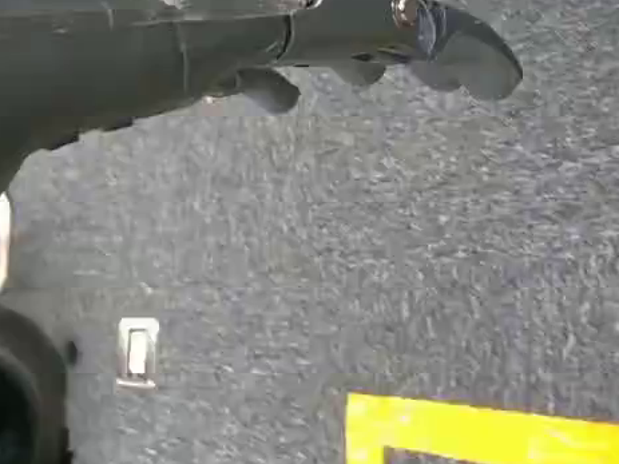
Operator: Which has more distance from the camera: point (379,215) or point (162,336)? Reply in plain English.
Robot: Of point (162,336) and point (379,215), the one with the larger depth is point (162,336).
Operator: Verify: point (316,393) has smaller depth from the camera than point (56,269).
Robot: Yes.
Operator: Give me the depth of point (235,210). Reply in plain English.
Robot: The photo places point (235,210) at a depth of 93.1 centimetres.
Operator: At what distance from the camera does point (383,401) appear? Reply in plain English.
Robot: The scene depth at point (383,401) is 69.4 centimetres.
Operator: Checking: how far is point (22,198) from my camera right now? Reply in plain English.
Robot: Along the camera's viewing axis, point (22,198) is 141.8 centimetres out.
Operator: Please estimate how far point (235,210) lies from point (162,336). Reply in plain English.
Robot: Point (235,210) and point (162,336) are 26.8 centimetres apart.
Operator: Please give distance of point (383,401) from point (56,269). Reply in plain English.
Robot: A straight line from point (383,401) to point (56,269) would be 86.5 centimetres long.
